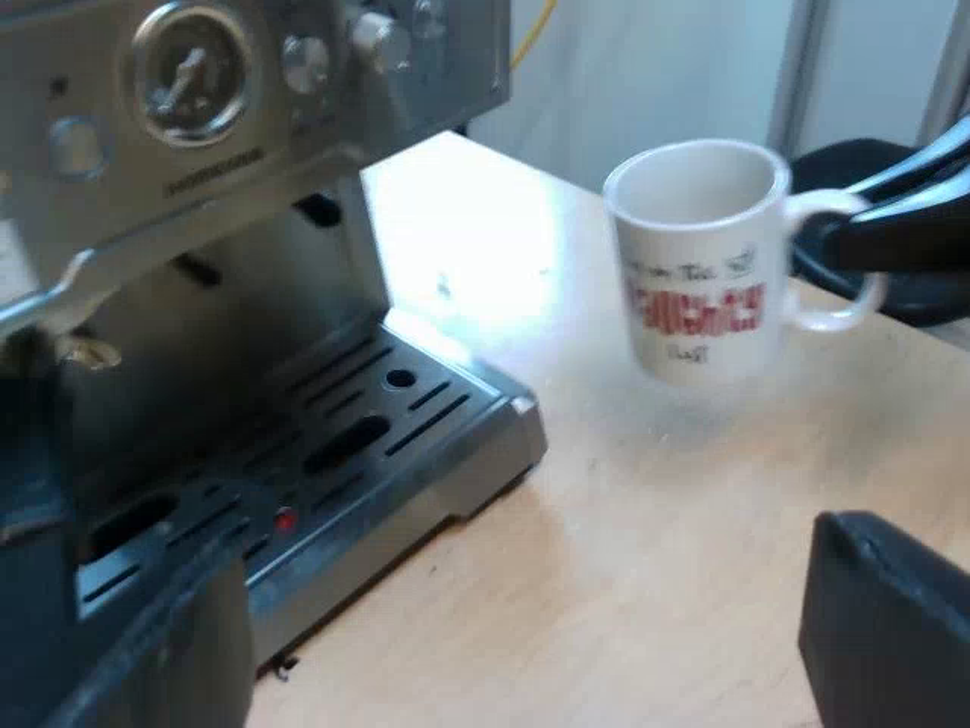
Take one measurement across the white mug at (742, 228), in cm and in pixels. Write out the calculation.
Physical size ≈ 10.8 cm
Edges: (726, 140), (768, 362)
Size in the image = √((768 − 726)² + (362 − 140)²) = 226 px
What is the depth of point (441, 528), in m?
0.514
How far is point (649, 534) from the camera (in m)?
0.515
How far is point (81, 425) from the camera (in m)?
0.436
